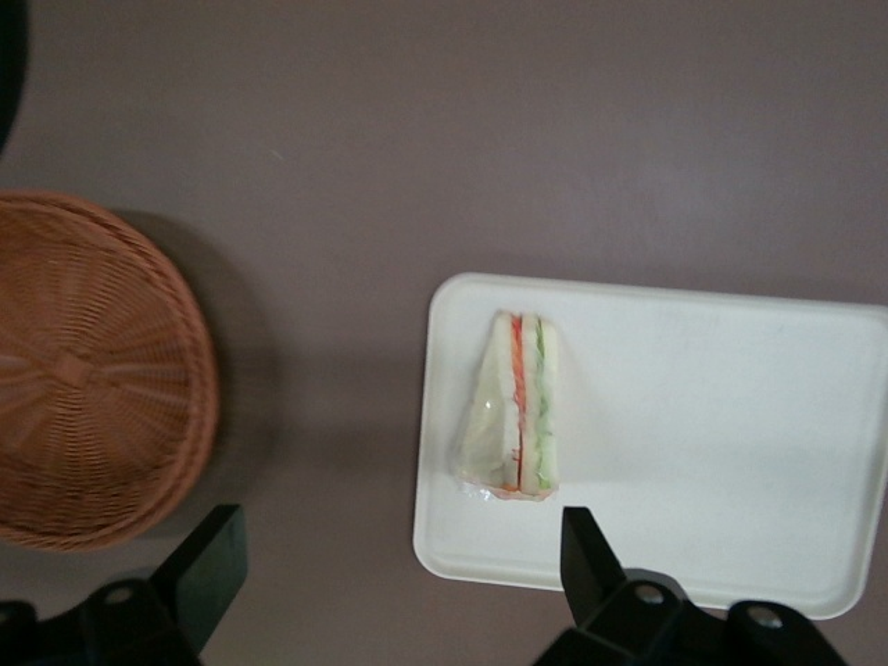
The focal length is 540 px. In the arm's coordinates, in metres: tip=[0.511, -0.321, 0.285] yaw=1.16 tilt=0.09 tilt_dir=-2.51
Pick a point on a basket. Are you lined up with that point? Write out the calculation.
Basket: at (108, 380)
Going straight down, the gripper lands at: (459, 363)
Offset right in the picture ≈ -0.299 m
Offset up in the picture ≈ -0.016 m
Picture right, in the arm's axes = (cos(yaw), sin(yaw)) = (cos(1.16), sin(1.16)) = (0.399, 0.917)
Picture up, in the arm's axes = (-sin(yaw), cos(yaw)) = (-0.917, 0.399)
Move = offset right × picture right + offset up × picture up = -0.299 × (0.399, 0.917) + (-0.016) × (-0.917, 0.399) = (-0.105, -0.281) m
Target = tip + move = (0.511, -0.321) + (-0.105, -0.281) = (0.406, -0.602) m
Distance to move = √((-0.105)² + (-0.281)²) = 0.300 m
Lined up (within 0.02 m)? 0.300 ≥ 0.02, so no
